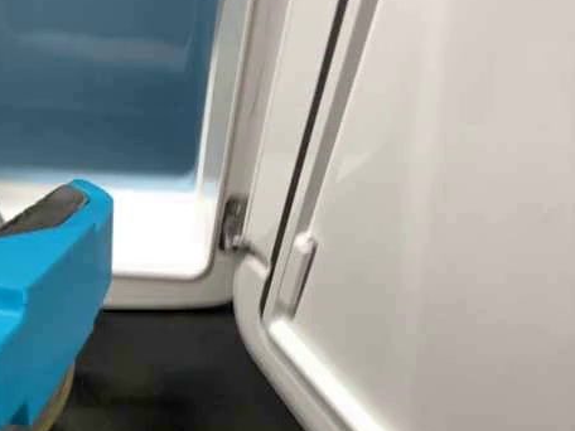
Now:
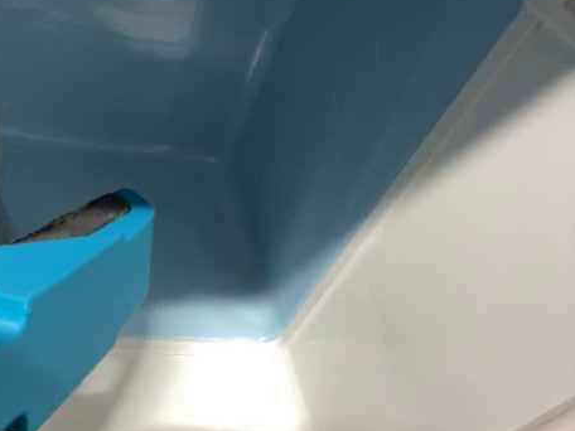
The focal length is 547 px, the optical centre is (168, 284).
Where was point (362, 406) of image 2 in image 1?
[210, 180]
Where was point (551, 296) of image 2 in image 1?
[238, 29]
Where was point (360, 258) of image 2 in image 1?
[210, 95]
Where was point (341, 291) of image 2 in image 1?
[207, 124]
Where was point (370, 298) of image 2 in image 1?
[212, 112]
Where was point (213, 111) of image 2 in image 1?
[166, 69]
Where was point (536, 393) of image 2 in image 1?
[236, 83]
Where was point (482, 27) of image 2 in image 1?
out of view
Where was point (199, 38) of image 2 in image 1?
[144, 15]
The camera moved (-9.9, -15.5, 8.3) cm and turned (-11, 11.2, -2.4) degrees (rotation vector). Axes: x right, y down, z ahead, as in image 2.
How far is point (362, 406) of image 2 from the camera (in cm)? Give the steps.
Match in image 1: (210, 180)
Lens distortion: small
Without the rotation = (210, 180) rotated by (11, -11.2, 2.4) degrees = (109, 64)
Shift in y = 64 − 406 = -342 px
Pixels from centre = 64 − 284 = -220 px
Depth = (focal length × move down − pixels from centre × move ahead) ÷ shift = (547 × (-15.5) − (-220) × 8.3) ÷ (-342) = (-8478.5 − (-1826)) ÷ (-342) = -6652.5 ÷ (-342) = 19.5 cm
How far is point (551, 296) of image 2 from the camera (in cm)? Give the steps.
Match in image 1: (238, 29)
Lens distortion: too large to triangulate
Estimated depth ≈ 13.0 cm
